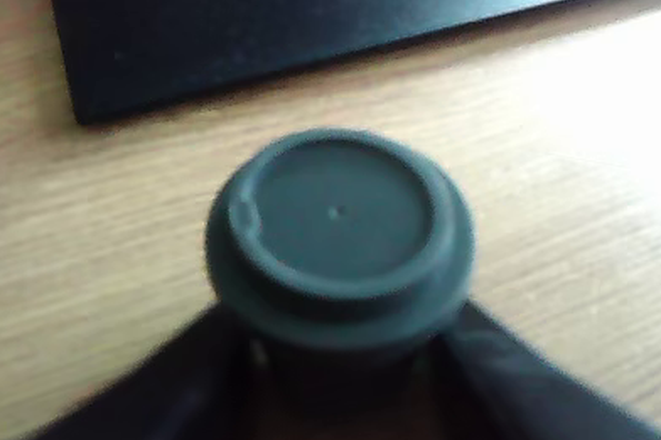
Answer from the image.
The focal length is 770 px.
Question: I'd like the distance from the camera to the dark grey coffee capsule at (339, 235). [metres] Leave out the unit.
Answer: 0.095

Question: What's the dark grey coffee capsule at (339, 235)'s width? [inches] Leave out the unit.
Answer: 1.2

